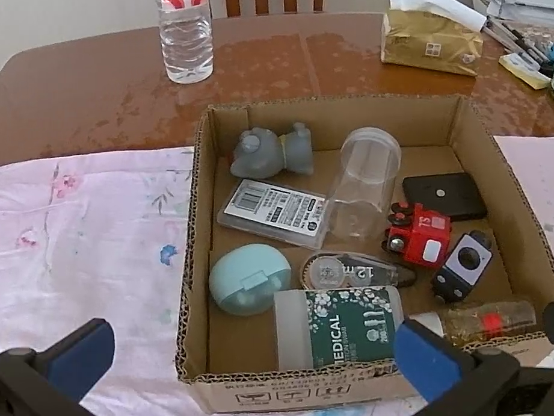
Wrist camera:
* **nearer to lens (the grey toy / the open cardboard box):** the open cardboard box
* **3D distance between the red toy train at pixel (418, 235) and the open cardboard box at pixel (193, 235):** 15.9 cm
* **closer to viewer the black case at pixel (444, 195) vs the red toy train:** the red toy train
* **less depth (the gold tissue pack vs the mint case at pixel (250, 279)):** the mint case
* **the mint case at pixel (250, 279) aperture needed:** 6.0 cm
